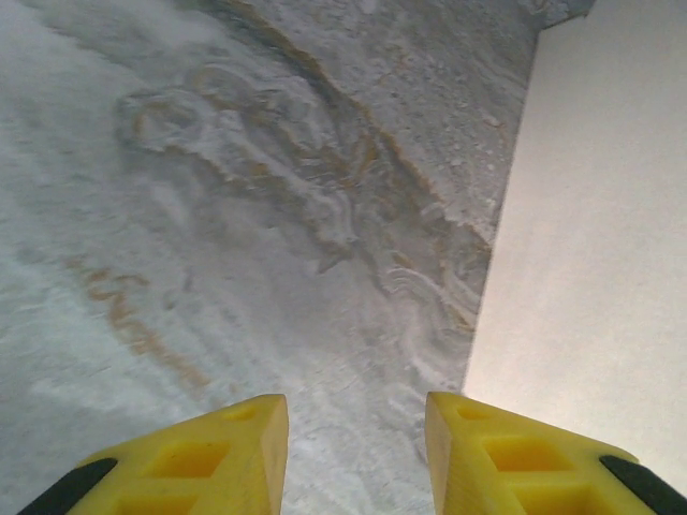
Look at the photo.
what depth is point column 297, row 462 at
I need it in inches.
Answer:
7.9 inches
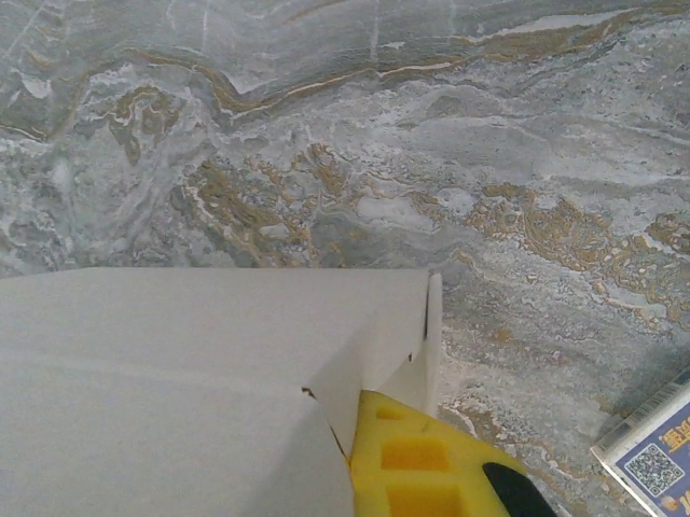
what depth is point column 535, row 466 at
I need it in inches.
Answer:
7.0 inches
